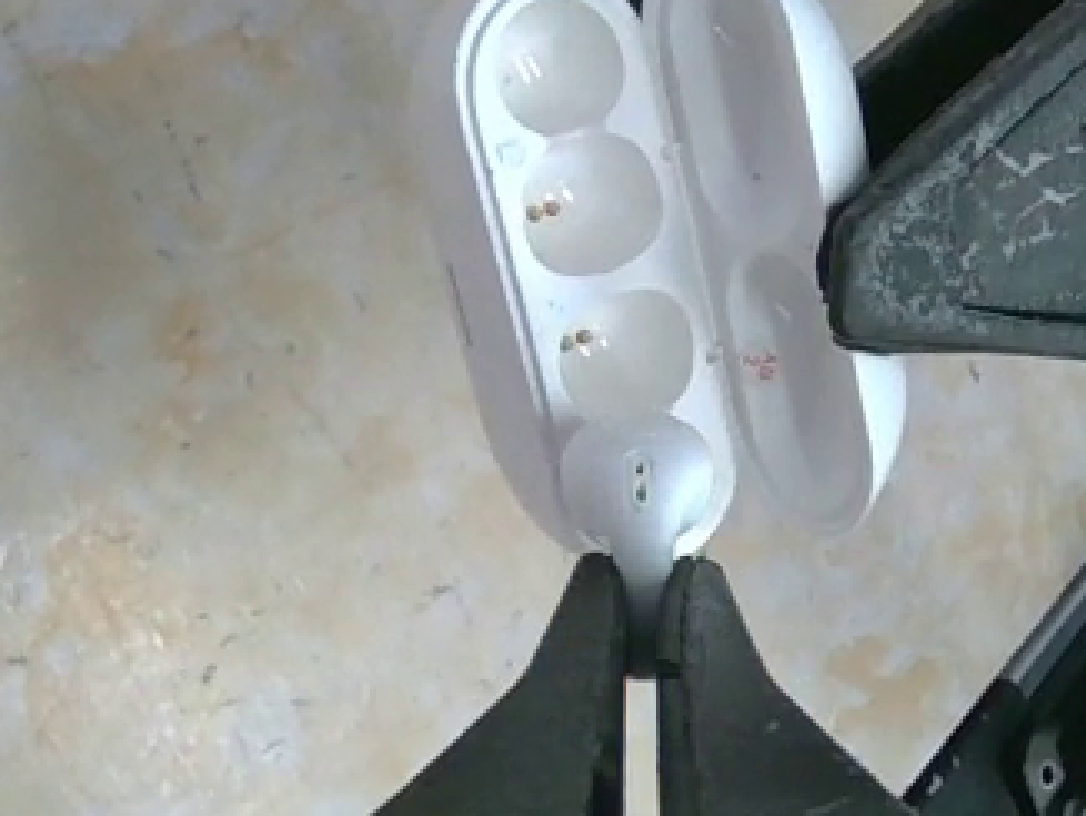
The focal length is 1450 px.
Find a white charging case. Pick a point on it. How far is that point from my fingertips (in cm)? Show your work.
Where the fingertips would meet: pixel (653, 597), depth ~ 14.9 cm
White charging case: pixel (644, 178), depth ~ 15.7 cm
Forward = object depth - fingertip depth = 15.7 - 14.9 = 0.8 cm
Right of the fingertips ~ -0.1 cm
Down from the fingertips ~ -4.5 cm
Distance = sqrt(forward**2 + right**2 + down**2) = sqrt(0.8**2 + (-0.1)**2 + (-4.5)**2) = 4.6 cm
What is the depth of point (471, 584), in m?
0.31
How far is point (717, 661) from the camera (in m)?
0.11
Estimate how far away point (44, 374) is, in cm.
25.2
